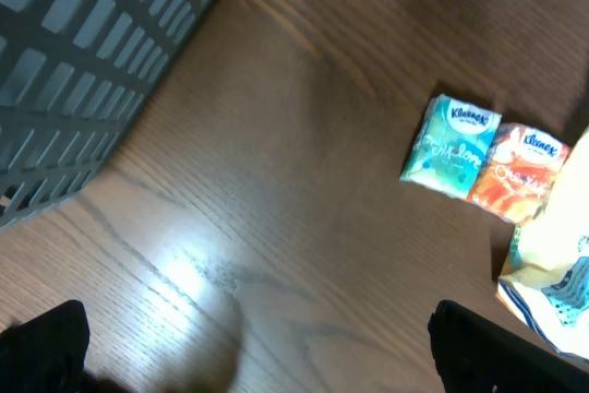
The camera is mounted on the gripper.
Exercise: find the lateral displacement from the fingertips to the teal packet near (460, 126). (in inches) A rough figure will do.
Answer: 6in right or so.
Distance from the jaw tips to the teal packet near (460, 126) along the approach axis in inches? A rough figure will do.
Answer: Roughly 8in ahead of the tips.
